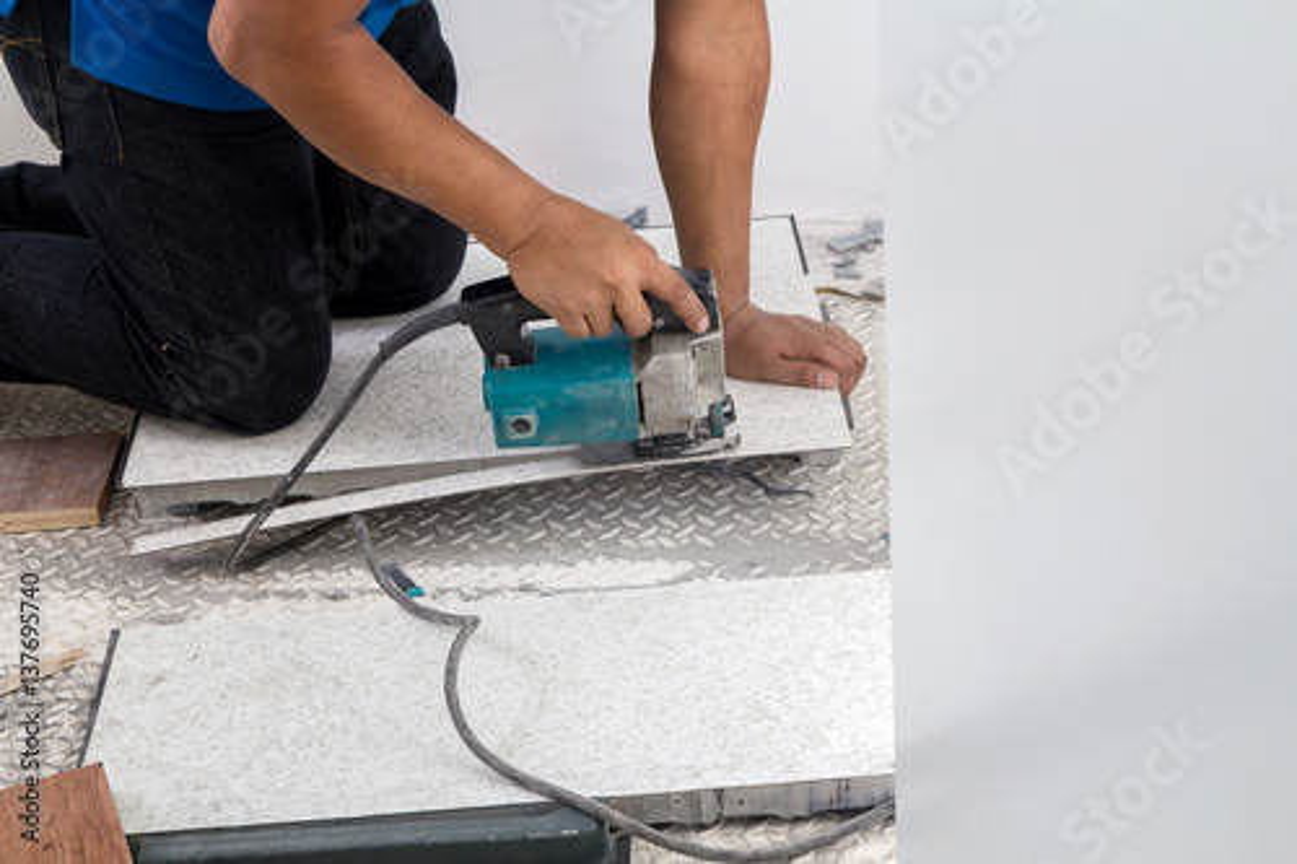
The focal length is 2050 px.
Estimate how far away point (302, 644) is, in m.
1.74
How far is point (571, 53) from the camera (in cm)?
240.5
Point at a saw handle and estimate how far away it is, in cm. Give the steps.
Location: (517, 312)
Endpoints: (465, 323), (717, 302)
Span in pixels = sqrt((717 - 465)**2 + (323 - 302)**2) = 253 px
Real span ~ 22.0 cm
Distance = focal length * real span / span in pixels = 2050 * 22.0 / 253 = 178.3 cm
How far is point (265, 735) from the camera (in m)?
1.65
